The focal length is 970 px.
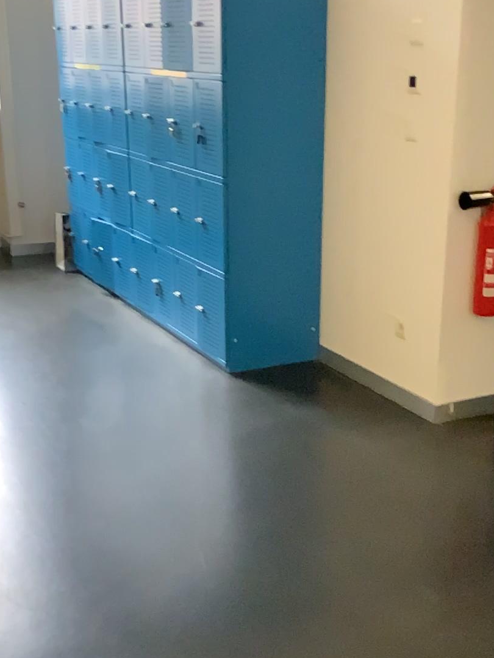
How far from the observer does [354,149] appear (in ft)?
13.6

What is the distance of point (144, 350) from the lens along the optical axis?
15.7 feet

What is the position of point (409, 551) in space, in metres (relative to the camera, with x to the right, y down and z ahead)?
(0.49, 0.67, 2.88)

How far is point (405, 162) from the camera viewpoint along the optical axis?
3828mm

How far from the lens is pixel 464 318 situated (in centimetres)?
387

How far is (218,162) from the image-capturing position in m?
4.24

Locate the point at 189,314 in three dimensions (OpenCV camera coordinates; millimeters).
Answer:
(-272, -72, 4697)

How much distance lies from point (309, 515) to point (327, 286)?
1.62 meters

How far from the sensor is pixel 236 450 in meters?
3.59

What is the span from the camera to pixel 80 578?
2.74m

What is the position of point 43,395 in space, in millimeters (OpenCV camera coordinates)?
(-867, 288, 4170)

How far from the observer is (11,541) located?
2.95 m

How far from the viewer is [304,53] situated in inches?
169
